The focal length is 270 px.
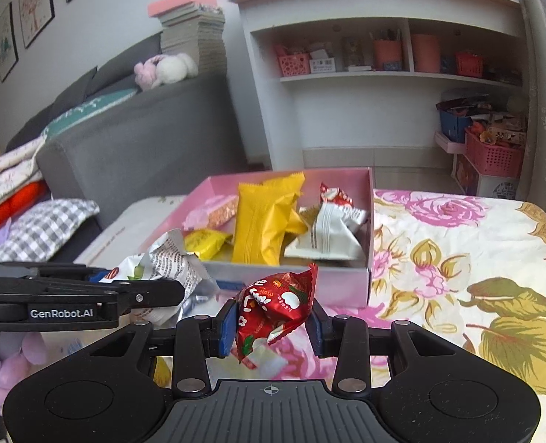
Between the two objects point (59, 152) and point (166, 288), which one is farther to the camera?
point (59, 152)

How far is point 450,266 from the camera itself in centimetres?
24.1

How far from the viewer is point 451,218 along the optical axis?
0.995 feet

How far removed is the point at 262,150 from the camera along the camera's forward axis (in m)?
1.266

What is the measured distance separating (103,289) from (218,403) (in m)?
0.107

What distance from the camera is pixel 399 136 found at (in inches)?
43.36

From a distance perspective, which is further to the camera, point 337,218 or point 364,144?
point 364,144

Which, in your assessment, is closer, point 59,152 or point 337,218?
point 337,218

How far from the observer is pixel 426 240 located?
0.922 feet

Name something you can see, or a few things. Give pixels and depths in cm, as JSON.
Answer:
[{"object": "sofa", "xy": [143, 140], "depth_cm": 66.0}, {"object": "flowered cloth", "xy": [456, 242], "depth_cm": 26.6}, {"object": "white packet", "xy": [172, 265], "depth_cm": 18.7}, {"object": "pink box", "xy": [370, 220], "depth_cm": 26.2}, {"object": "small yellow bar", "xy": [205, 242], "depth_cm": 31.6}]

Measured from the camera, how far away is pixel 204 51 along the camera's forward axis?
87.7cm

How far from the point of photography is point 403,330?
79 millimetres

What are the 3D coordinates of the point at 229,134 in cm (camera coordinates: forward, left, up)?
(110.1, 18.1, 36.5)

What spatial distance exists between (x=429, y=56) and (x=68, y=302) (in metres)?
1.096

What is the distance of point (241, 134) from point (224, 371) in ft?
3.858

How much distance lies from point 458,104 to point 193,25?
40.52 inches

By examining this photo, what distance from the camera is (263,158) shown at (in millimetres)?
1283

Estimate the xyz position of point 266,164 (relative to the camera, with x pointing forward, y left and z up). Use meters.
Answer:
(1.283, 0.032, 0.269)
